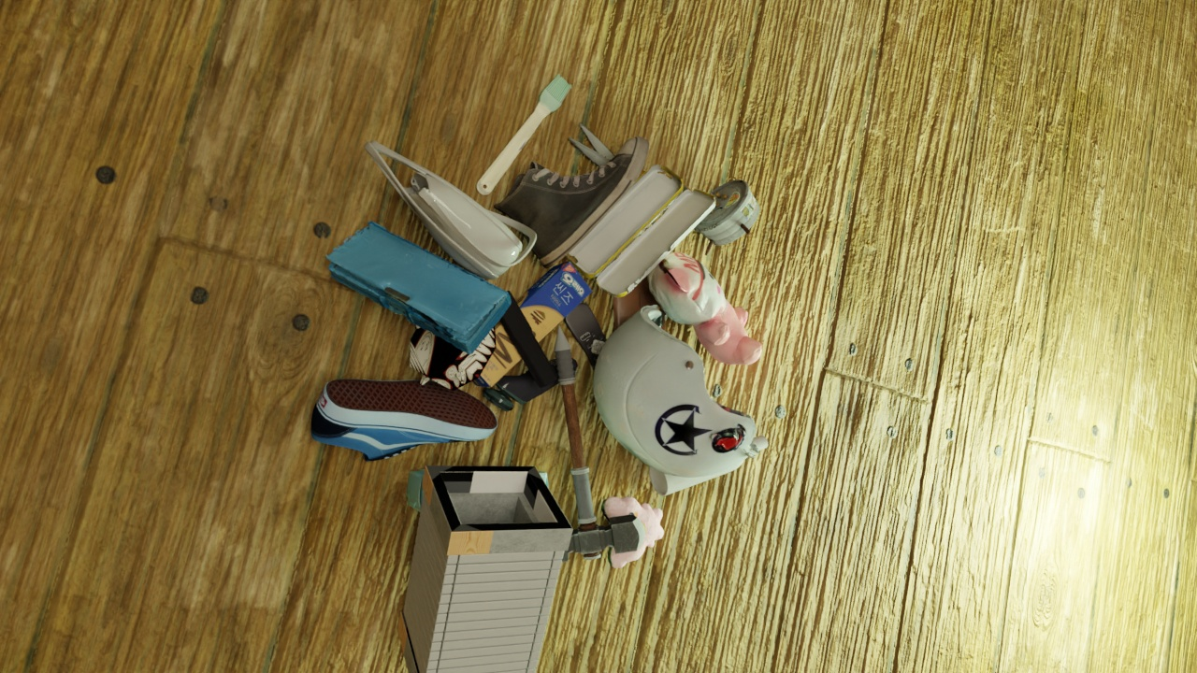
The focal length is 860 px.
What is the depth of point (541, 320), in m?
1.155
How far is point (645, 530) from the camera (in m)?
1.215
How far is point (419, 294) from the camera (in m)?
1.036
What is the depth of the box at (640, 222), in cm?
123.2
